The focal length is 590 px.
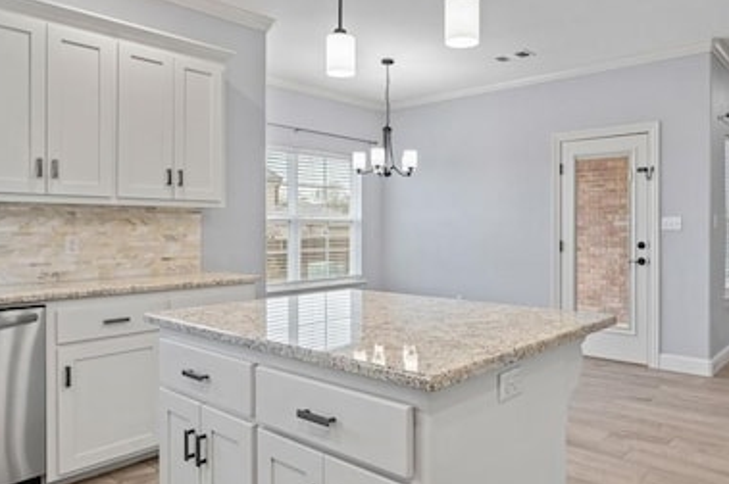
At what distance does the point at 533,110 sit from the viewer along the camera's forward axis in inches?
223

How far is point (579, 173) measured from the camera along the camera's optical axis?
5367 mm

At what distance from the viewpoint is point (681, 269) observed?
183 inches

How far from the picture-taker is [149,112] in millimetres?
3428

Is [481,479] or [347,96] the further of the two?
[347,96]

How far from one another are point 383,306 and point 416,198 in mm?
4626

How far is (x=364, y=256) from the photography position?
22.5 feet

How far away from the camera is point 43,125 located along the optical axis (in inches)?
120

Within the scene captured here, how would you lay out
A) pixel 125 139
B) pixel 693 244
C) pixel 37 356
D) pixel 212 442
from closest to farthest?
pixel 212 442, pixel 37 356, pixel 125 139, pixel 693 244

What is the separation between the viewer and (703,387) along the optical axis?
421 centimetres

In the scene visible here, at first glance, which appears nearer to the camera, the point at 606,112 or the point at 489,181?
the point at 606,112

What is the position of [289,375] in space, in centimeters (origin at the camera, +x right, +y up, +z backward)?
(-19, -35, -158)

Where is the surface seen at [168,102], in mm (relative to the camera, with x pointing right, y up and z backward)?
(-1116, 807, -3497)

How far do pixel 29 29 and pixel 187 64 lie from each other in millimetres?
816

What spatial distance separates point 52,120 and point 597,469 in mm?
3241

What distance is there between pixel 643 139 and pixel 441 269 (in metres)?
2.58

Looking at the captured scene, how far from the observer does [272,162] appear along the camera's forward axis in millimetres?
5950

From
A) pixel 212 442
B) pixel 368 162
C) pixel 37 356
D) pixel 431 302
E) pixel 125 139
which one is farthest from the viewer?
pixel 368 162

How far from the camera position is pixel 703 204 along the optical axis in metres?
4.50

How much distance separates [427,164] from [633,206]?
2.41m

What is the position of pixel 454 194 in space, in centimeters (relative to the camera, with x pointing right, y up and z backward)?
(101, 52, -637)

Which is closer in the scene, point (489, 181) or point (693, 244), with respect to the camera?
point (693, 244)

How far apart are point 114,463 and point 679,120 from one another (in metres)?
4.65
